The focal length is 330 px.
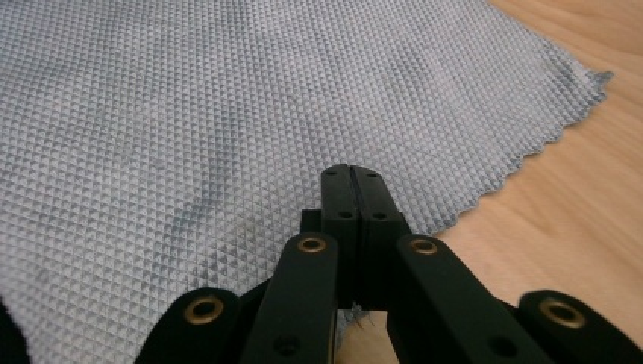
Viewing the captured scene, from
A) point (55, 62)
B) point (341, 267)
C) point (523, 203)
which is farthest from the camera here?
point (55, 62)

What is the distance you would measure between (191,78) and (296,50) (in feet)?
0.17

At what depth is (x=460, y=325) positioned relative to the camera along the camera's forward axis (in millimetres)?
51

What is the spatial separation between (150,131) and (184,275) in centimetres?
6.6

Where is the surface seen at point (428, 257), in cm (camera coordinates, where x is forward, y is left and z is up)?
(6.8, -2.2, -1.5)

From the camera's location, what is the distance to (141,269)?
0.10m

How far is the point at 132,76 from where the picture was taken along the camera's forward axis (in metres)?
0.15

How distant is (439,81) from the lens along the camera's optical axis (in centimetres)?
15.1

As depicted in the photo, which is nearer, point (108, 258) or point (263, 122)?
point (108, 258)

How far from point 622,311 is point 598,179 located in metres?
0.05

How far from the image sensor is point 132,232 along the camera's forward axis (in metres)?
0.10

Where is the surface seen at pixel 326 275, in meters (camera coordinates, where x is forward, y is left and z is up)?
(0.063, -0.001, -0.018)

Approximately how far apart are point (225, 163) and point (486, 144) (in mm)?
105

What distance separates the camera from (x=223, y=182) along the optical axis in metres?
0.12

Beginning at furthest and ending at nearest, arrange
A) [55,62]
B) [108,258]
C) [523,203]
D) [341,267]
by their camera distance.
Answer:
1. [55,62]
2. [523,203]
3. [108,258]
4. [341,267]

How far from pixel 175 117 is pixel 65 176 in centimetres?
4.5

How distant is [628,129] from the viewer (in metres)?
0.14

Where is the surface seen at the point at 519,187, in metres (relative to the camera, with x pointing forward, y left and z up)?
(0.126, -0.077, -0.002)

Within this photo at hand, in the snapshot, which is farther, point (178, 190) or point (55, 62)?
point (55, 62)

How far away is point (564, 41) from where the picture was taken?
16.4 centimetres

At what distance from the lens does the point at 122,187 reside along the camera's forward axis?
11.7cm

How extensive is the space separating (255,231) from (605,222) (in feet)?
0.41

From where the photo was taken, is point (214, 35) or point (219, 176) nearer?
point (219, 176)
